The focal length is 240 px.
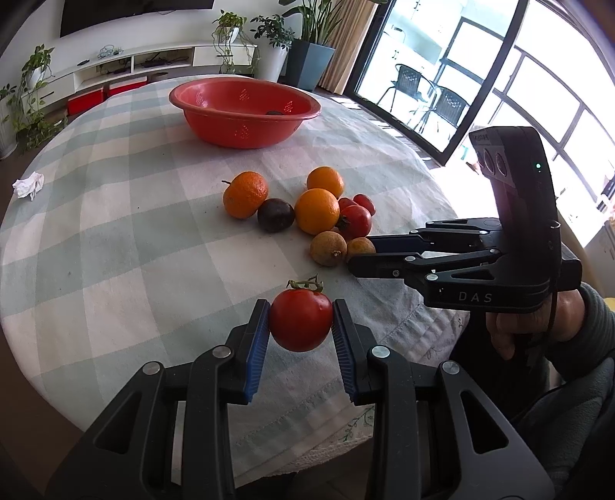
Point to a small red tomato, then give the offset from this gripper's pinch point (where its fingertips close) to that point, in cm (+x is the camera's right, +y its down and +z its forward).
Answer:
(300,327), offset (0.0, 0.2, -2.8)

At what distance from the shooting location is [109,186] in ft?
0.570

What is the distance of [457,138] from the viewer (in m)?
1.626

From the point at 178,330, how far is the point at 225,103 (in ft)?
1.090

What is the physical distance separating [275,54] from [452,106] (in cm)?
174.8

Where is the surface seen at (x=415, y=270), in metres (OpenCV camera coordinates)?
(0.072, 0.015, 0.136)

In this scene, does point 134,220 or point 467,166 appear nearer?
point 134,220

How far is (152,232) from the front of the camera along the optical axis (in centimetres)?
16.2

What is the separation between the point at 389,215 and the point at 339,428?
0.727 ft

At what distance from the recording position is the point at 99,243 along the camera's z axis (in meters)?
0.139

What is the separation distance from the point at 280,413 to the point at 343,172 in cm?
27.0

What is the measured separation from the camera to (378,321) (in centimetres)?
16.6

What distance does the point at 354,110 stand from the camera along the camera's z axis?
204.4 cm

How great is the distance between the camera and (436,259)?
133mm

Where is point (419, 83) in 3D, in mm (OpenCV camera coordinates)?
(1266, -1726, 1843)

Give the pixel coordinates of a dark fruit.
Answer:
[274, 112]

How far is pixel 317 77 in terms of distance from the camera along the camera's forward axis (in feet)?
6.396

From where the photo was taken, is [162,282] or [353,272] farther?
[353,272]

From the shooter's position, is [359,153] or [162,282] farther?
[359,153]
